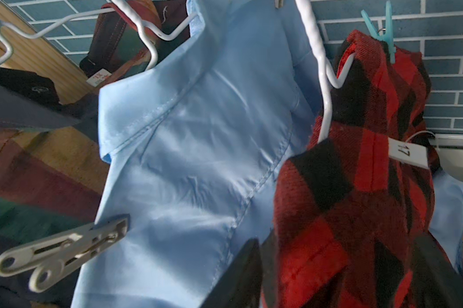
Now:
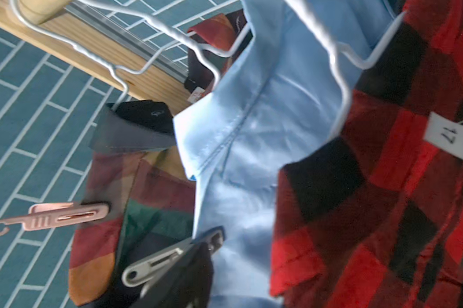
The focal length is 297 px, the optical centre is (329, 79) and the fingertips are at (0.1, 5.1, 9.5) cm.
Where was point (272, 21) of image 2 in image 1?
[216, 18]
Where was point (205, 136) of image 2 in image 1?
[134, 113]
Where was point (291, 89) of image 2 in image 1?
[223, 86]
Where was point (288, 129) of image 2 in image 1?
[214, 123]
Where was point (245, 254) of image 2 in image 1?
[148, 247]
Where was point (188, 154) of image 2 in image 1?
[108, 129]
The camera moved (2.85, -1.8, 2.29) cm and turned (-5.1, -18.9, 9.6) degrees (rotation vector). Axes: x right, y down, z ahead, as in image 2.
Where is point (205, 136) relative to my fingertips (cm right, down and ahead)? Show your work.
Match in image 1: (134, 113)
Lens distortion: small
With the camera's turn undone = (134, 113) rotated by (5.1, 18.9, -9.6) degrees = (258, 103)
Parallax in x = 258 - 205 = 53 px
Pixels from centre = 258 - 329 = -71 px
Depth = (focal length * move right - pixels from centre * move ahead) / parallax = (297 * 2.85 - (-71) * 2.29) / 53 = (846.45 - (-162.59)) / 53 = 1009.04 / 53 = 19.0 cm
Right of the camera: about -8.0 cm
Down from the camera: about 3.4 cm
From the fingertips = (right, down, depth) - fingertips = (-8.0, 3.4, 19.0) - (0.1, 5.1, 9.5) = (-8.1, -1.7, 9.5) cm
Would the fingertips close on that exact spot? no
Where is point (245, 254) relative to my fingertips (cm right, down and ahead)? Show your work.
Match in image 1: (148, 247)
Lens distortion: small
With the camera's turn undone = (148, 247) rotated by (5.1, 18.9, -9.6) degrees = (290, 213)
Parallax in x = 290 - 245 = 45 px
Pixels from centre = 290 - 329 = -39 px
Depth = (focal length * move right - pixels from centre * move ahead) / parallax = (297 * 2.85 - (-39) * 2.29) / 45 = (846.45 - (-89.31)) / 45 = 935.76 / 45 = 20.8 cm
Right of the camera: about -6.0 cm
Down from the camera: about 11.5 cm
From the fingertips = (right, down, depth) - fingertips = (-6.0, 11.5, 20.8) - (0.1, 5.1, 9.5) = (-6.1, 6.4, 11.3) cm
Would the fingertips close on that exact spot? no
